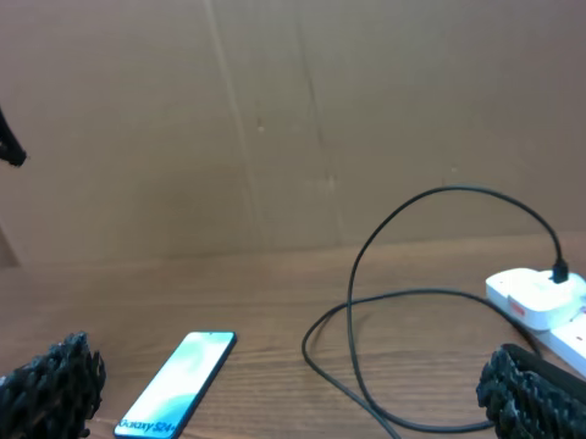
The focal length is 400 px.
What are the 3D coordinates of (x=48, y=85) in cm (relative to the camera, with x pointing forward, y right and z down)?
(74.7, -46.0, -25.1)

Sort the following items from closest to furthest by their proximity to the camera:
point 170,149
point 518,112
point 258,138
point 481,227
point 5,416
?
point 5,416 → point 518,112 → point 481,227 → point 258,138 → point 170,149

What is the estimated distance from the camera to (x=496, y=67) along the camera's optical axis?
51.6cm

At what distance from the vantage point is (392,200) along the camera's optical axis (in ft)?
2.070

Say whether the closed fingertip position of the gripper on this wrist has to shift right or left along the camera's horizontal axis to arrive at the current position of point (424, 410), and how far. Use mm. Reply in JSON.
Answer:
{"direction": "right", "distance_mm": 116}

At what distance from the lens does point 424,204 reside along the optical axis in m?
0.618

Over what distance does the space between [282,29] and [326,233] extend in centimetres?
33.1

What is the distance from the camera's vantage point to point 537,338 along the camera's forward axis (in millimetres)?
391

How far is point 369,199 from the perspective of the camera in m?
0.642

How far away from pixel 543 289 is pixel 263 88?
1.544 feet

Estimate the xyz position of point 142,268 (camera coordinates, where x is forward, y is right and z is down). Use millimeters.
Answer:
(795, -300, 99)

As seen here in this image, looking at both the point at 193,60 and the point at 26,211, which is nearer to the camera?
the point at 193,60

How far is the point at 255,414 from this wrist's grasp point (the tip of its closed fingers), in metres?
0.341

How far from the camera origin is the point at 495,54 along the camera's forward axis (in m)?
0.510

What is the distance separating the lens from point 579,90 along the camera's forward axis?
49.7 centimetres

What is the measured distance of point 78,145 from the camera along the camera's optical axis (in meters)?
0.781

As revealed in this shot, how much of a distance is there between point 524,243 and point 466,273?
0.112 meters

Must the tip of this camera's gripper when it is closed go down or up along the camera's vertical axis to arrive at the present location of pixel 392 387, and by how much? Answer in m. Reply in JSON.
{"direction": "down", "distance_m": 0.129}

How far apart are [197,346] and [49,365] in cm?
45.1

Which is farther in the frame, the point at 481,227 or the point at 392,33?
the point at 481,227

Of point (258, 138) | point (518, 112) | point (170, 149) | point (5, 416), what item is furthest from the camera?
point (170, 149)

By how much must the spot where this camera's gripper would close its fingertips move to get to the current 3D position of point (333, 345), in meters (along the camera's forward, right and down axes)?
(0.364, 0.046, 0.112)

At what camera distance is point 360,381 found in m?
0.399

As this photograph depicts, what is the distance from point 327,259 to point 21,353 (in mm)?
491

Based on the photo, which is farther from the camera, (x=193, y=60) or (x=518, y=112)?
(x=193, y=60)

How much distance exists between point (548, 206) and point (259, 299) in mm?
444

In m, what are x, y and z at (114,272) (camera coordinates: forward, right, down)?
(0.815, -0.365, 0.109)
